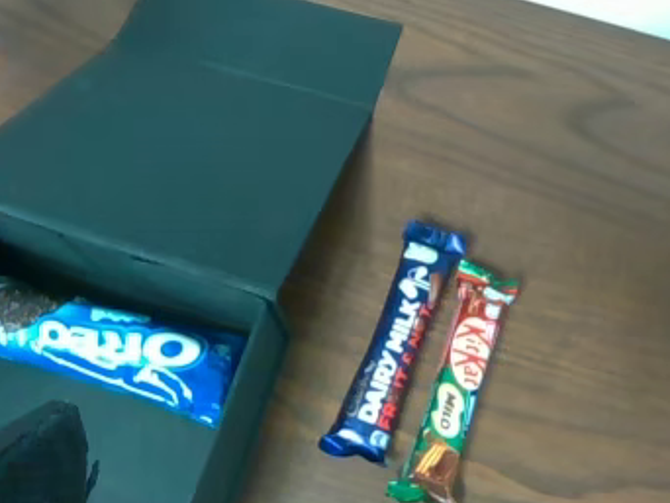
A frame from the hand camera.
Q1. What's the lateral misalignment of the lid at pixel (173, 159) relative to the jaws (inches)? Number only. Positive means right.
A1. -5

Q2. does the gripper need to shift left to line up with the dark blue packet at pixel (433, 247)
Reply YES or NO.
A2. NO

Q3. Tell me the along-axis distance from the gripper's tips to the lid at pixel (173, 159). [inches] Number only.
A3. 11

